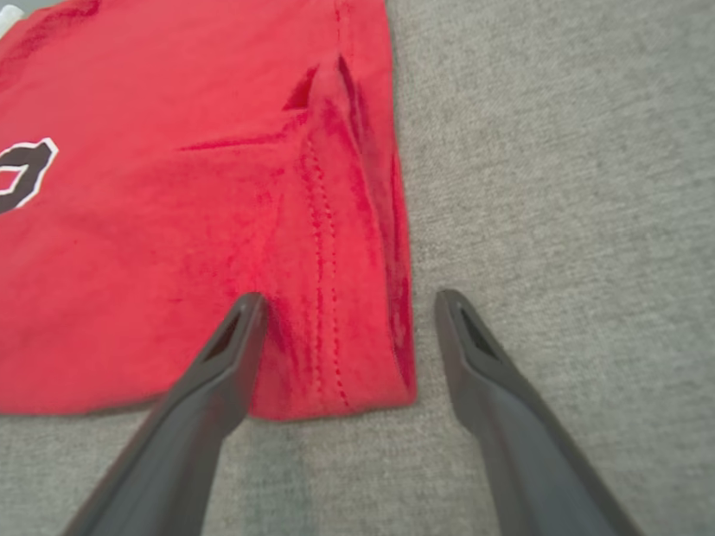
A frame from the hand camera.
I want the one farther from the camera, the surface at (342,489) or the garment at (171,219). garment at (171,219)
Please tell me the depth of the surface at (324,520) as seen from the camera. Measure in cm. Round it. 9
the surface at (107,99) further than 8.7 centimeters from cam Yes.
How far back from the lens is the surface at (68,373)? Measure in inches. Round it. 5
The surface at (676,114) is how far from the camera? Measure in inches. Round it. 4
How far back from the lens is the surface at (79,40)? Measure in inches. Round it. 9
